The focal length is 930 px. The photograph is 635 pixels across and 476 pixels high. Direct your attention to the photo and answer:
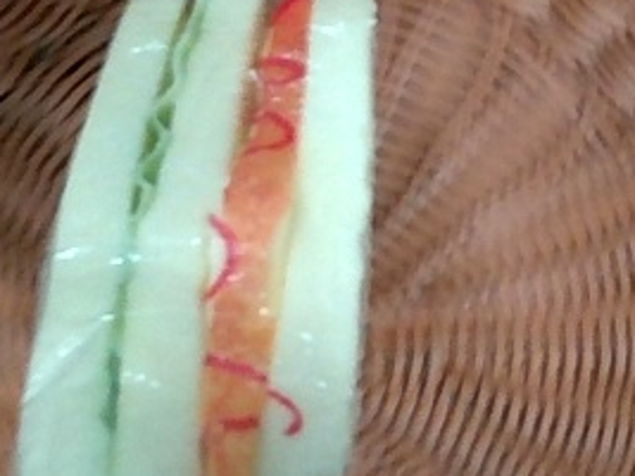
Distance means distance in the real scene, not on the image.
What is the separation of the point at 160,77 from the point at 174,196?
0.075 ft

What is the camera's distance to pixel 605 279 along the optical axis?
0.861 ft

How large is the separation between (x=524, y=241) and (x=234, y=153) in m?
0.140

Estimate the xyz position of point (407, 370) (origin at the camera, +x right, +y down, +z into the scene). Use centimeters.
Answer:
(2.6, 3.8, 27.4)

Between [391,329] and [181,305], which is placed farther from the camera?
[391,329]

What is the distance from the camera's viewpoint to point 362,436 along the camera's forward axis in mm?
282

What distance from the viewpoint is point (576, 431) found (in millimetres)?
275

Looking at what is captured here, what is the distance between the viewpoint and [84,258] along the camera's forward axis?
13.7cm

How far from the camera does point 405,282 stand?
0.267 m

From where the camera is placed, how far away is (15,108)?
0.848 ft

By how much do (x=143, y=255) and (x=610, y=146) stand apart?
159 mm

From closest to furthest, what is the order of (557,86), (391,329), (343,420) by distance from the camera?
(343,420), (557,86), (391,329)

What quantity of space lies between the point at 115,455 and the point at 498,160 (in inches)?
6.23

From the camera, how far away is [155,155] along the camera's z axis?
0.468 feet

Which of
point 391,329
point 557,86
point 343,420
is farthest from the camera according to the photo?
point 391,329

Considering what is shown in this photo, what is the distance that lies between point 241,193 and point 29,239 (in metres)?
0.149

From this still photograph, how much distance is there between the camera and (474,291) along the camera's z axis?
267 millimetres

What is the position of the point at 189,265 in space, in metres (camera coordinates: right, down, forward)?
(-0.019, 0.004, 0.135)

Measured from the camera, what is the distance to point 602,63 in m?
0.237

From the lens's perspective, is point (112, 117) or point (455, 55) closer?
point (112, 117)

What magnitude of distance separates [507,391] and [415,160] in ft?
0.238

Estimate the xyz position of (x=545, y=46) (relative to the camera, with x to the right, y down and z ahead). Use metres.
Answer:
(0.062, -0.052, 0.245)

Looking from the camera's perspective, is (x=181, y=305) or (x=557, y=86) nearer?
(x=181, y=305)
